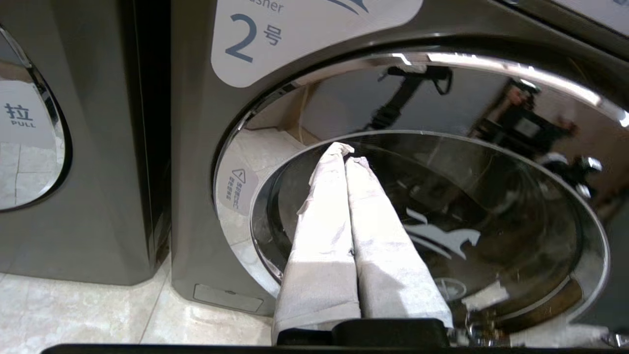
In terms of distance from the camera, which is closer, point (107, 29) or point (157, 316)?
point (107, 29)

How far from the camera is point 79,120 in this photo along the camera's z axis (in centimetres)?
36.3

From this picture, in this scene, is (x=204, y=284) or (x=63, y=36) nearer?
(x=63, y=36)

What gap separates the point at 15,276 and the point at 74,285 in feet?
0.424

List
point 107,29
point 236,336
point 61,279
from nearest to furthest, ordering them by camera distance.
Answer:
point 107,29, point 61,279, point 236,336

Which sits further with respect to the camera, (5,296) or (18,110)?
(5,296)

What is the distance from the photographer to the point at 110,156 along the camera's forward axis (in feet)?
1.378

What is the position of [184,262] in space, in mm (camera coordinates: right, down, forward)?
(-260, 167, 630)

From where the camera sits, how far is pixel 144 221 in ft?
1.901

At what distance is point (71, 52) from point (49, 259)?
506 mm

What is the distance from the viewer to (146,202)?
0.535 metres

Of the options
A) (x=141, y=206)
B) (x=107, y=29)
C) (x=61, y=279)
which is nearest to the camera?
(x=107, y=29)

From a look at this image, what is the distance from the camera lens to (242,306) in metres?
0.811

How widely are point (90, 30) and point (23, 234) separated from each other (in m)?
0.440

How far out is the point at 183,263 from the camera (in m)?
0.634

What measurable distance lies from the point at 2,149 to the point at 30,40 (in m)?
0.178

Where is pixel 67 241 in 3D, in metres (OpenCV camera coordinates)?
(-0.446, 0.114, 0.566)

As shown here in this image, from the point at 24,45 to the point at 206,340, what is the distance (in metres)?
0.736

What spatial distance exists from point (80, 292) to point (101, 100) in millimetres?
672

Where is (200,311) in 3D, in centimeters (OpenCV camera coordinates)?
(-30.5, 35.8, 84.6)

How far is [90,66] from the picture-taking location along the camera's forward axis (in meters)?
0.314

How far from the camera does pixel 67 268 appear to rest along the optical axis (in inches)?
25.88

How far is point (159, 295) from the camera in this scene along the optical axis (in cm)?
84.1
